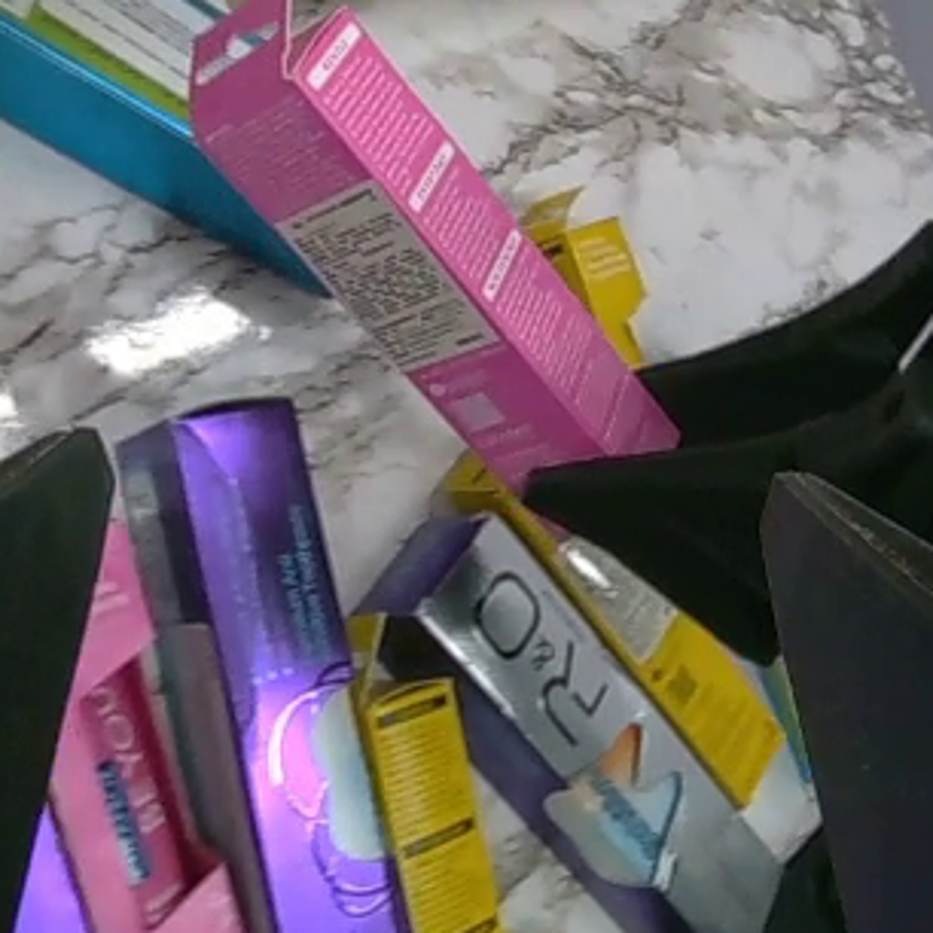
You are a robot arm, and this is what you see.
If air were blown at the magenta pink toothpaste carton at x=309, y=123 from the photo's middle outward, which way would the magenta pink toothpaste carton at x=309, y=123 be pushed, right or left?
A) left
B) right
A
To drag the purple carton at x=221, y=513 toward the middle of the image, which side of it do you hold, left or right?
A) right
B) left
A
